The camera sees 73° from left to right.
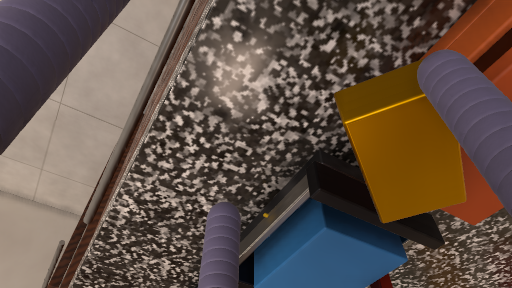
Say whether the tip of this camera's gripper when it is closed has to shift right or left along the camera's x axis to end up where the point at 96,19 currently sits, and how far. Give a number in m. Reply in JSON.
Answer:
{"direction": "left", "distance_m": 0.038}

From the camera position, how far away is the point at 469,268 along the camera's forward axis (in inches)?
16.36

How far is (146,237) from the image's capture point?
0.38 m

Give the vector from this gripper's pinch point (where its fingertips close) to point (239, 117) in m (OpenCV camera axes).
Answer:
(-0.015, -0.004, 0.134)

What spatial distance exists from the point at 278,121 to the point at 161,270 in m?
0.26

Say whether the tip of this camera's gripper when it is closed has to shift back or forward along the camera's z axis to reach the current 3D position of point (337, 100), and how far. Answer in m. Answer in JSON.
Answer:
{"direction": "forward", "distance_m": 0.037}

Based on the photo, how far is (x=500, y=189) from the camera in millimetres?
82

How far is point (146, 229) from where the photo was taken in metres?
0.37

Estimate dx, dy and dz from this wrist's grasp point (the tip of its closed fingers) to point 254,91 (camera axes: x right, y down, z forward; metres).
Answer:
(-0.003, -0.022, 0.119)

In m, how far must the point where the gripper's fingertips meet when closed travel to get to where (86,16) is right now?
0.08

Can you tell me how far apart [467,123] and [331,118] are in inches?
7.05

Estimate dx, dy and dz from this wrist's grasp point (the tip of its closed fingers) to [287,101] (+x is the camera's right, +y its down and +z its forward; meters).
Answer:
(0.022, -0.015, 0.124)

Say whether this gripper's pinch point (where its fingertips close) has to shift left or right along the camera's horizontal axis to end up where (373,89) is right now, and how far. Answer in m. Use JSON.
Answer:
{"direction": "right", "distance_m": 0.056}

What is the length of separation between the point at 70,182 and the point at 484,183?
176.0 cm

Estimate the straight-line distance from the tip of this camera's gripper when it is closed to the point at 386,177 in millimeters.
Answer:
88

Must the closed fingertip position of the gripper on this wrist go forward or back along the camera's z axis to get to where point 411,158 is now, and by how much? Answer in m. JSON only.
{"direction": "forward", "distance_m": 0.036}

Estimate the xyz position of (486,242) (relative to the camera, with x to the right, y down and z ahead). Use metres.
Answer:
(0.253, 0.108, 0.382)

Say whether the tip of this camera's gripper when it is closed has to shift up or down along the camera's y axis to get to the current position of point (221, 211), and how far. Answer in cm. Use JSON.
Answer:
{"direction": "down", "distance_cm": 5.0}

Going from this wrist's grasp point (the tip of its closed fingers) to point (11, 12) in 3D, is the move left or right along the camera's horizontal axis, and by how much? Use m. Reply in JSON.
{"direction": "left", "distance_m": 0.044}

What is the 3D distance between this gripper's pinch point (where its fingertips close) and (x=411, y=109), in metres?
0.07
